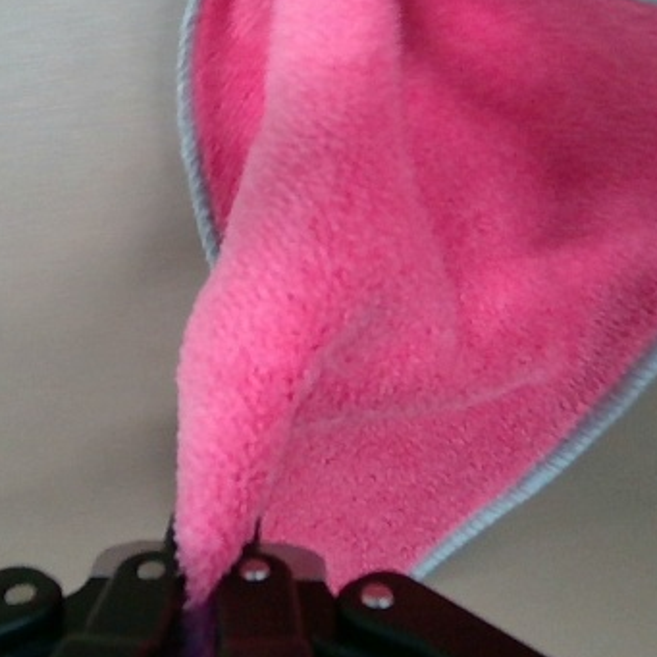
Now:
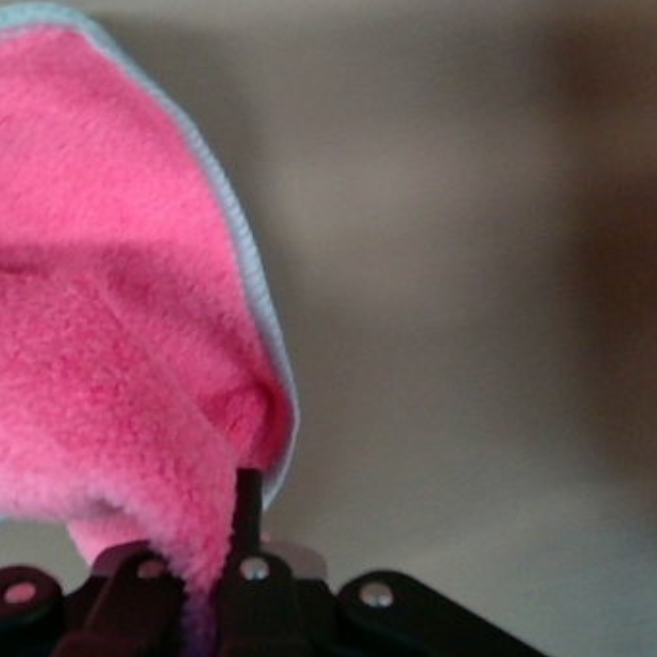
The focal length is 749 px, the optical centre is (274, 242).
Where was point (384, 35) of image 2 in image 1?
out of view
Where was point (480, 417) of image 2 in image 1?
out of view
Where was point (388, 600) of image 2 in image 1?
on the gripper
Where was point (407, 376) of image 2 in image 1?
out of view
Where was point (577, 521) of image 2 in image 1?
out of view
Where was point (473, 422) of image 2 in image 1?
out of view
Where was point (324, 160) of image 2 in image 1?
out of view
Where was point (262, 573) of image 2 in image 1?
on the gripper
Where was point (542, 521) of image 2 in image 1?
out of view
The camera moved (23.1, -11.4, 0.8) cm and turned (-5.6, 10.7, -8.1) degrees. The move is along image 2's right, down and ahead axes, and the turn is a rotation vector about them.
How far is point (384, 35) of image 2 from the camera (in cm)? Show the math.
Match in image 1: out of view, so can't triangulate
Depth by eye ≈ 17.4 cm
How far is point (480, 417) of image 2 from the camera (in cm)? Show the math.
Match in image 1: out of view, so can't triangulate
Depth by eye ≈ 21.0 cm
